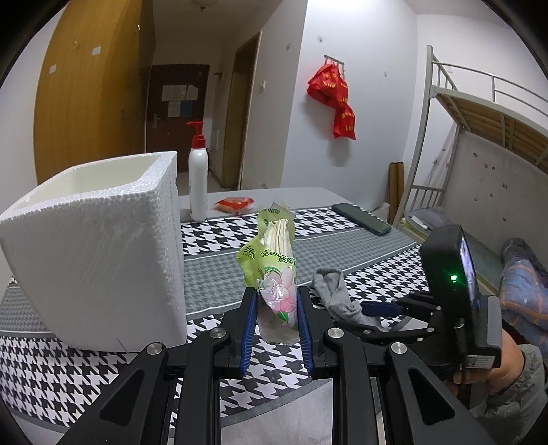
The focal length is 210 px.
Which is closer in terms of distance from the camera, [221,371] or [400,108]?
[221,371]

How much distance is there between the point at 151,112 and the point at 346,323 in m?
3.990

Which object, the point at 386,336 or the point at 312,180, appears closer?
the point at 386,336

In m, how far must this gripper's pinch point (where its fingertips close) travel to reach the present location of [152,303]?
0.100

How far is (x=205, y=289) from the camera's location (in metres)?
0.260

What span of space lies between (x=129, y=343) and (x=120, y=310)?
50mm

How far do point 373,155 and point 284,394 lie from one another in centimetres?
213.9

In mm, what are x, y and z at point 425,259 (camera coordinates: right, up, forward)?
(98, -14, 112)

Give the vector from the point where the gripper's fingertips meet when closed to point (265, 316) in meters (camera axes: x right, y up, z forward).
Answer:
(-0.005, -0.008, -0.020)

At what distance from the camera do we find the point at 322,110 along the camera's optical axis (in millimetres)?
1345

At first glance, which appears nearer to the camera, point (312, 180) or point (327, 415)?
point (327, 415)

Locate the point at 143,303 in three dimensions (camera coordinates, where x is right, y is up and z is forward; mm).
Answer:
(-104, -51, 137)

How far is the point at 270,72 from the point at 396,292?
74.02 inches

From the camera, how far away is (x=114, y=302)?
124 millimetres

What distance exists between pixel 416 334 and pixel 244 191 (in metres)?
0.559

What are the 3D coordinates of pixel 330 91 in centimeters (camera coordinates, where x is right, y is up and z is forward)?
(37.9, 101.0, 116.3)

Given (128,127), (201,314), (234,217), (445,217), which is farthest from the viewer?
(128,127)

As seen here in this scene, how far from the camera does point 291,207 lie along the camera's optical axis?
53.9 centimetres

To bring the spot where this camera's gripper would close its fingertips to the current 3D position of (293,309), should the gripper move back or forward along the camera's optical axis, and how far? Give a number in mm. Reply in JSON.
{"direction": "back", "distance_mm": 26}

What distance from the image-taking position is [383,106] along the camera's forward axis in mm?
1560

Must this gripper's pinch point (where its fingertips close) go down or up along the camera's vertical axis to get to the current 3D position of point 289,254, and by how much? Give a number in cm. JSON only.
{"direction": "up", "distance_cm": 2.5}

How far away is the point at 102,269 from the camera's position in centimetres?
10.9

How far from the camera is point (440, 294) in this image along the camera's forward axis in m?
0.105

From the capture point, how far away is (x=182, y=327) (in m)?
0.171

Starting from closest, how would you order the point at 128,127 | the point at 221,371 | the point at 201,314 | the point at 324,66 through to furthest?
the point at 221,371, the point at 201,314, the point at 324,66, the point at 128,127

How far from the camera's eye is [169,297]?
0.146 metres

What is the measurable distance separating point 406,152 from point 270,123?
1674mm
